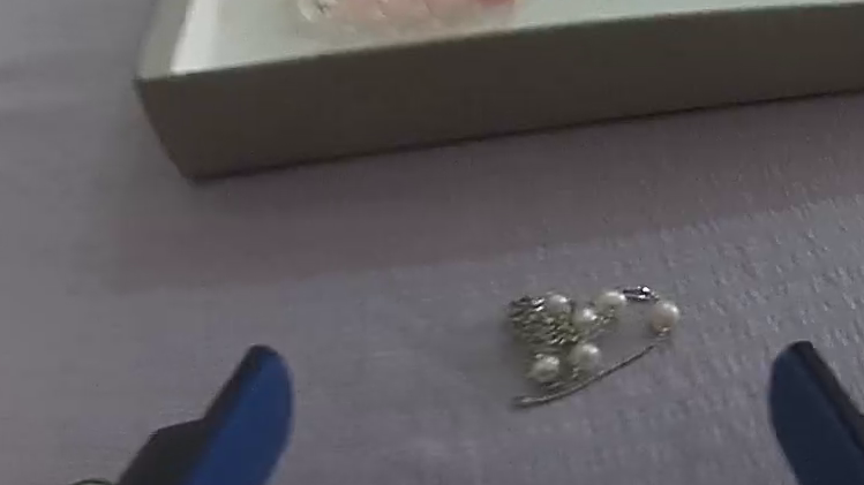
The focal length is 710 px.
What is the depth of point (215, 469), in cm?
7.7
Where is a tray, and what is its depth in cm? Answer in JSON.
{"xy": [769, 12], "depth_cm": 15.9}
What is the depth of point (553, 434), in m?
0.129
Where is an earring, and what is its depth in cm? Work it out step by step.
Position in the image: (558, 328)
Edges: (527, 351), (666, 339)
Size in the image = sqrt((666 - 527)**2 + (351 - 339)**2) = 140 px
Actual size ~ 2.9 cm
Distance from the camera = focal length * actual size / size in the image = 710 * 2.9 / 140 = 14.7 cm
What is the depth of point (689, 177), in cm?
17.1
